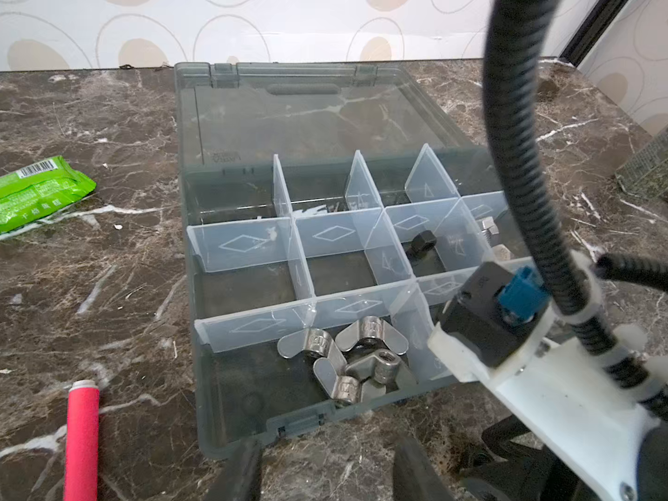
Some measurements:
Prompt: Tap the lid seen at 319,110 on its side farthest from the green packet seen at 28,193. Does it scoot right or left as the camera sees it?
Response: left

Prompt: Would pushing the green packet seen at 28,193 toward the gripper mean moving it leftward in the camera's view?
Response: no

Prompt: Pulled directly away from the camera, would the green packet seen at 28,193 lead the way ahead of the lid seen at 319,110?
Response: no

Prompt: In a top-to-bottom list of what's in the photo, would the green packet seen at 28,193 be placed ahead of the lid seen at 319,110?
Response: no

